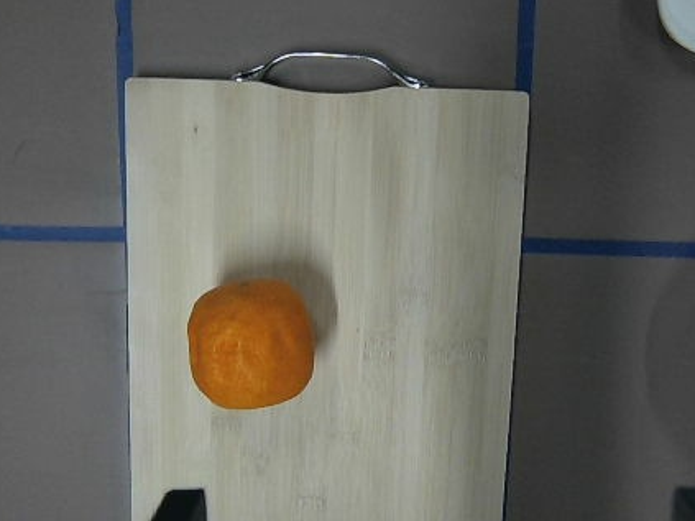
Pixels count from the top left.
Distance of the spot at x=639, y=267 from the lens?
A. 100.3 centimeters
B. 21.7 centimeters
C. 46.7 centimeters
C
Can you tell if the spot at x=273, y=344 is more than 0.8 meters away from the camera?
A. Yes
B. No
B
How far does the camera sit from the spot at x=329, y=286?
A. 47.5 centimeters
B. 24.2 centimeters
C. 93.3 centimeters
A
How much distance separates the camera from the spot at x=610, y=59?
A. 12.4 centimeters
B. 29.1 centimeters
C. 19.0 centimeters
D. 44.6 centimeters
D
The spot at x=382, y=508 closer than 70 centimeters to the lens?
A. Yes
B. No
A
